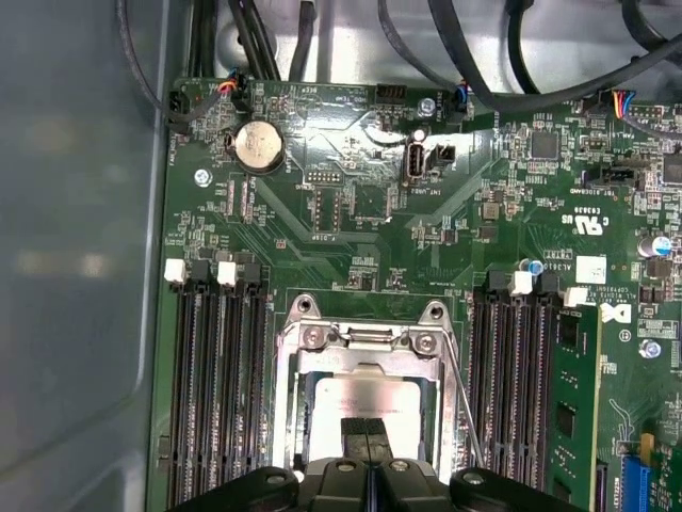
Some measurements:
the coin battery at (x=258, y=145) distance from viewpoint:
17.6 cm.
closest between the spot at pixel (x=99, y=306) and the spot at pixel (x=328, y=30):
The spot at pixel (x=99, y=306).
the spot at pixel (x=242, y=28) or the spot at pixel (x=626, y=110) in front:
The spot at pixel (x=626, y=110).
